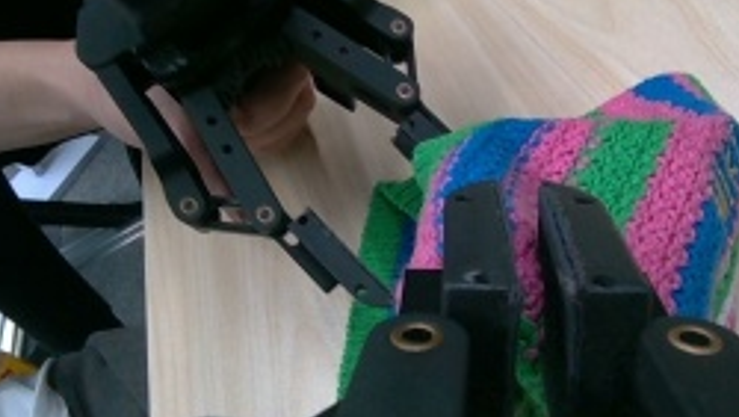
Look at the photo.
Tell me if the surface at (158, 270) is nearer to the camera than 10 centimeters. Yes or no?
No
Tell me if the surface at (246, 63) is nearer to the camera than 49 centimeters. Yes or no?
Yes
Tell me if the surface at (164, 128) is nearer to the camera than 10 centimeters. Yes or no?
No
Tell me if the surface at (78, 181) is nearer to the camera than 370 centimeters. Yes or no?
Yes
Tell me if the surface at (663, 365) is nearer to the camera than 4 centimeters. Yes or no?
No
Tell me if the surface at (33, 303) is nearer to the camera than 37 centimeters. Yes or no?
No
